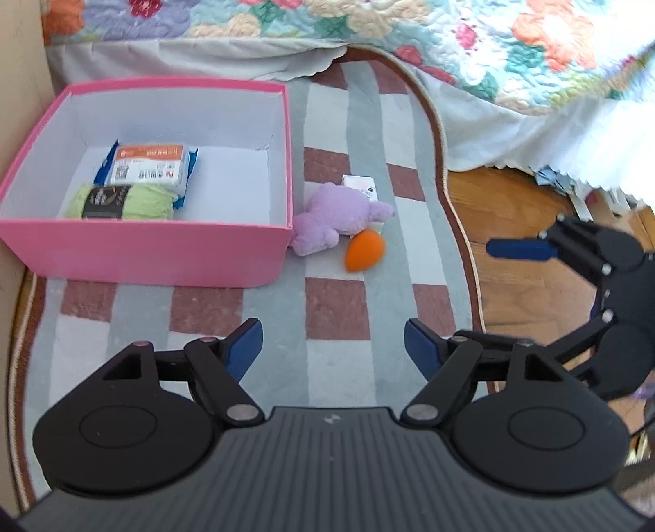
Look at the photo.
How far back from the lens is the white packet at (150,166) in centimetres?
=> 27.3 cm.
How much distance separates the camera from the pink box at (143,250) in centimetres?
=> 21.2 cm.
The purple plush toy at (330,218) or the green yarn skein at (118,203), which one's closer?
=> The green yarn skein.
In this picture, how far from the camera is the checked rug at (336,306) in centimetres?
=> 32.1 cm.
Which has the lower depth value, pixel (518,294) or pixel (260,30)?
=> Pixel (260,30).
